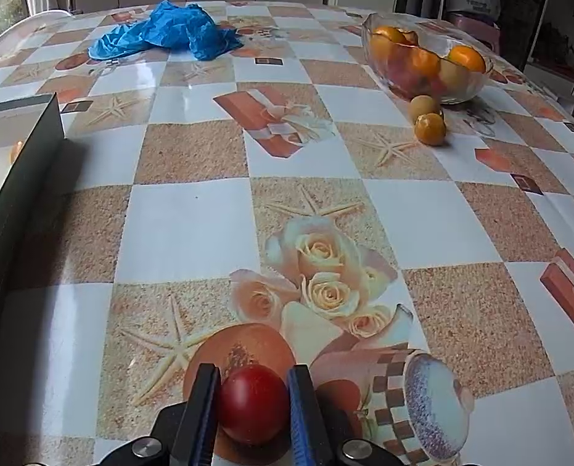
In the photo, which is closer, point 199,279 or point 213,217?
point 199,279

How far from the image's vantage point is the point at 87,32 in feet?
1.38

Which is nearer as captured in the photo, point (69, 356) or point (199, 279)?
point (69, 356)

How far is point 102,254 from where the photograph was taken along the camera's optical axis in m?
0.16

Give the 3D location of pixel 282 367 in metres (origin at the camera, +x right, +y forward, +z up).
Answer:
(-0.001, 0.130, -0.048)

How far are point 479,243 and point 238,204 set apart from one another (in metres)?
0.13

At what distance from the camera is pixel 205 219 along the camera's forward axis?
6.99 inches

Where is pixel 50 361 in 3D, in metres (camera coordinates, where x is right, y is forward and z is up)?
(-0.089, 0.118, -0.047)

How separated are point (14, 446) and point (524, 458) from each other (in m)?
0.19

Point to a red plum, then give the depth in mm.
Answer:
(253, 402), 98 mm

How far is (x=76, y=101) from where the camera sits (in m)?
0.27

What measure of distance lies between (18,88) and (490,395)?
441mm

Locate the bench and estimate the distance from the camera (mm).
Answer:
[188,228], 173 mm

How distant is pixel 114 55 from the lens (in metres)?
0.34

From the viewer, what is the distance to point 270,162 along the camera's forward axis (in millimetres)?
215

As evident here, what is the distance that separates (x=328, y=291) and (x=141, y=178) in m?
0.12

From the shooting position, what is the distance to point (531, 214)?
216mm

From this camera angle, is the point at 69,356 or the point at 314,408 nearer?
the point at 314,408

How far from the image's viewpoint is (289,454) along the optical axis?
0.352 ft
